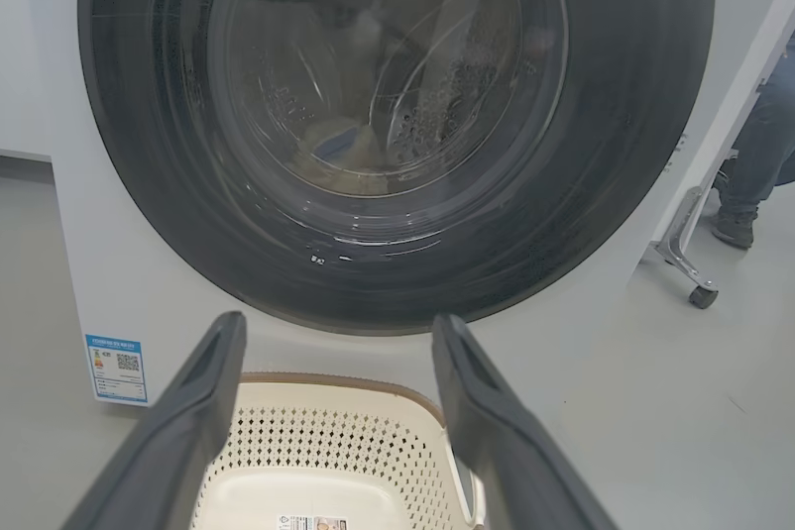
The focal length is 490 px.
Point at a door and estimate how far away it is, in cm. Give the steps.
Location: (626, 111)
Opposite edges: (96, 124), (685, 124)
Size in the image = 685 - 96 = 589 px
Physical size ~ 47.4 cm
Depth = focal length * physical size / size in the image = 490 * 47.4 / 589 = 39.4 cm
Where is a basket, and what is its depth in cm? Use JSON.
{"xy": [336, 387], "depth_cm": 55.3}
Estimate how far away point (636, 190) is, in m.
0.40
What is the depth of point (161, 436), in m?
0.07
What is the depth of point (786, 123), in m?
1.36
